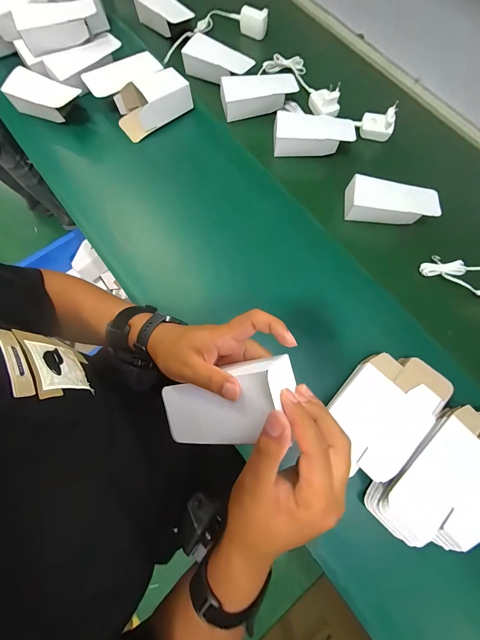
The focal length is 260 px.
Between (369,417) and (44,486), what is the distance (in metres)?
0.428

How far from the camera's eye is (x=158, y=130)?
527mm

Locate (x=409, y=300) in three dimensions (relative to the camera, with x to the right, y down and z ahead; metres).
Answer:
(0.282, -0.032, 0.436)

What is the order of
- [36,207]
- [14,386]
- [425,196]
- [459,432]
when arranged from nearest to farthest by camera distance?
[14,386] < [459,432] < [425,196] < [36,207]

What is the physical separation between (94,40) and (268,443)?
80.9cm

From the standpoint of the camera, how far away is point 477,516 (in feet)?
1.034

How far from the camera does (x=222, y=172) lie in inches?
21.28

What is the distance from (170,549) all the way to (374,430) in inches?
11.44

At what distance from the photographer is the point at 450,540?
315 mm

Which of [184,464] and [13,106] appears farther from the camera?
[13,106]

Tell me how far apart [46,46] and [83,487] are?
0.796 metres

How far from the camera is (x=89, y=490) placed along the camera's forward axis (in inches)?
13.48

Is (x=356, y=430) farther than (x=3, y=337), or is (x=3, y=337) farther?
(x=356, y=430)

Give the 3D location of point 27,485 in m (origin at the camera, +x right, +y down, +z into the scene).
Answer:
(-0.262, 0.205, 0.324)

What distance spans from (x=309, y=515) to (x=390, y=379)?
25.3 centimetres

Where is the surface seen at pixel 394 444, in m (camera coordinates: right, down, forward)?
(0.204, 0.164, 0.345)

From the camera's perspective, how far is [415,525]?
321 mm

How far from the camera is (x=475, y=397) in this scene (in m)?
0.383

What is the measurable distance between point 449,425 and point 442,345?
0.422 ft

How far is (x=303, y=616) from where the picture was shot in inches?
33.99

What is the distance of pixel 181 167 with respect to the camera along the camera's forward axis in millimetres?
540

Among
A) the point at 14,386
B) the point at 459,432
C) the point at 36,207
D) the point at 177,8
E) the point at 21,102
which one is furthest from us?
the point at 36,207

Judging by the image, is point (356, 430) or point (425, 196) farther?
point (425, 196)
